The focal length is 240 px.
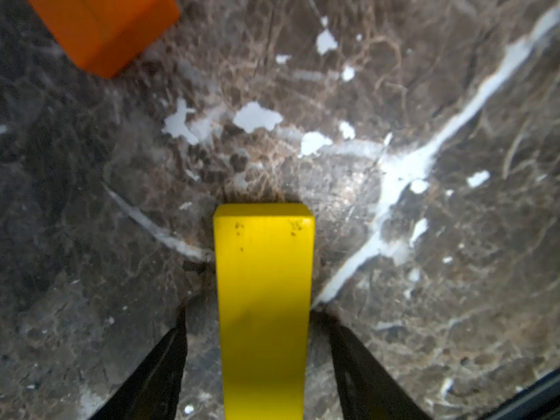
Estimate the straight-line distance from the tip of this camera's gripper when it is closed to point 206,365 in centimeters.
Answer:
2.6

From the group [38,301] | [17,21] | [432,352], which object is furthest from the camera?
[432,352]

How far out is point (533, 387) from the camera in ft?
0.386

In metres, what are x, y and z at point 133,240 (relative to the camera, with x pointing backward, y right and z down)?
(-0.080, -0.053, 0.011)

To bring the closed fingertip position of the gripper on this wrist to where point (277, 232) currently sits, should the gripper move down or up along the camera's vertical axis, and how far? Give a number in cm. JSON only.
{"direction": "up", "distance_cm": 4.2}

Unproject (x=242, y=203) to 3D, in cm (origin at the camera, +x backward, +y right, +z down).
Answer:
(-8.1, -1.3, -0.2)

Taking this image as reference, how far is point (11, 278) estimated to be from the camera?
3.11 inches

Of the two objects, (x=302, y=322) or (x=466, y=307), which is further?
(x=466, y=307)

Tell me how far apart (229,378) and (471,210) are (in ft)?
0.334

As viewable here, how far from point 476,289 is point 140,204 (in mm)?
129

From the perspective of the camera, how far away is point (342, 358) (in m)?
0.090

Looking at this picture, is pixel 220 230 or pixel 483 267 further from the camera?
pixel 483 267

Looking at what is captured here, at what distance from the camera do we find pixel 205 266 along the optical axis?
0.283ft

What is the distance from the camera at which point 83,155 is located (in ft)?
0.232

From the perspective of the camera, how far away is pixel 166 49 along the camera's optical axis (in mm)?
65

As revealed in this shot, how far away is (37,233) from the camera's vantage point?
2.98 inches

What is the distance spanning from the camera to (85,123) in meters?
0.068

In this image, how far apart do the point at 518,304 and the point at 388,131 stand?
0.086m

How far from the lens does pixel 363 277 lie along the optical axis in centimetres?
9.4

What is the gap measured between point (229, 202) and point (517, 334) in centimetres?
12.7

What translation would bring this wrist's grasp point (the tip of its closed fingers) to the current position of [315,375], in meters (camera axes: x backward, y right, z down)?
(-0.010, 0.025, 0.019)

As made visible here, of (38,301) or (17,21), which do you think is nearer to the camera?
(17,21)

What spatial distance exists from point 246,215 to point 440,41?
7.5 cm

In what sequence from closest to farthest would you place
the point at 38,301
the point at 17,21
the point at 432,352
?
the point at 17,21 → the point at 38,301 → the point at 432,352

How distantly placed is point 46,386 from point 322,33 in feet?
0.554

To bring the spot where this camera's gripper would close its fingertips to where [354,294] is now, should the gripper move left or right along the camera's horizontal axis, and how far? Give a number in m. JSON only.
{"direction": "right", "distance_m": 0.039}

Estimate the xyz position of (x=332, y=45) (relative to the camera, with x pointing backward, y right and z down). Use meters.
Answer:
(-0.071, 0.015, -0.046)
